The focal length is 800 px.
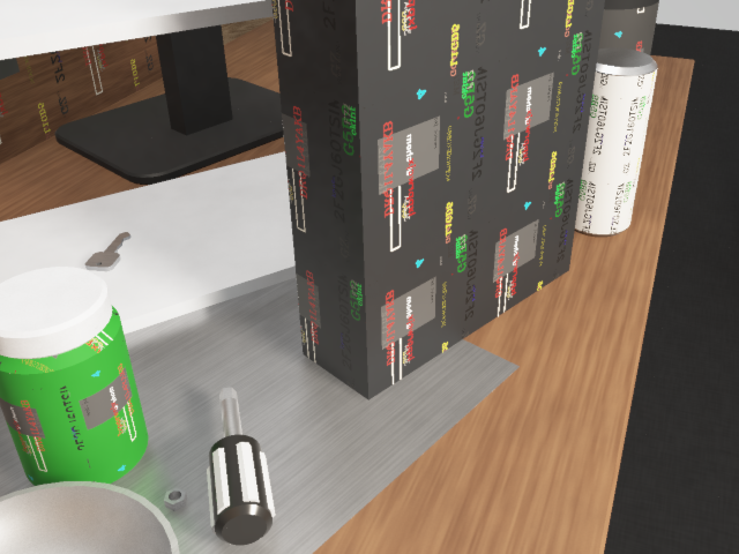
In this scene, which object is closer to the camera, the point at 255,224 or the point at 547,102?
the point at 547,102

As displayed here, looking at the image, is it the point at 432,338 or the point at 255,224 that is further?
the point at 255,224

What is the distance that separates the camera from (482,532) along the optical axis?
37.8 cm

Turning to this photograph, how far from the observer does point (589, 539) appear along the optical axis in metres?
0.372

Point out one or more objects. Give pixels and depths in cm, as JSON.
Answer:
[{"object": "screwdriver", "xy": [238, 480], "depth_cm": 37.4}, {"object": "jar", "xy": [62, 375], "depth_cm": 36.2}, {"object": "can", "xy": [614, 141], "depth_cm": 56.2}, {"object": "nut", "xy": [173, 495], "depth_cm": 40.1}]

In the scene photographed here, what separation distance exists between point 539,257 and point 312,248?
6.80 inches

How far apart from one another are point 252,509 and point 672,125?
0.620 meters

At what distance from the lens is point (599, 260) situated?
0.581m

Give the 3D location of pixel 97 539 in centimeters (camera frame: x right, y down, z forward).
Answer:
(-12.4, 12.0, 37.0)

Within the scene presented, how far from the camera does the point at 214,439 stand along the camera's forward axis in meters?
0.436

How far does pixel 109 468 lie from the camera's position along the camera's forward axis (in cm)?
39.9

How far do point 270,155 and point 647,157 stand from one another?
34.8 cm

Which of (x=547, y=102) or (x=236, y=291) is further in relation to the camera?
(x=236, y=291)

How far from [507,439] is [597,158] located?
9.58 inches

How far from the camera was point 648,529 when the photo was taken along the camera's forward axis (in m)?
1.529

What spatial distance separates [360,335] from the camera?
0.437 metres

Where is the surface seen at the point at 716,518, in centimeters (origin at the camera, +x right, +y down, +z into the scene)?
(68.6, 47.9, 154.3)

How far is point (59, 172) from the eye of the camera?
0.727 meters
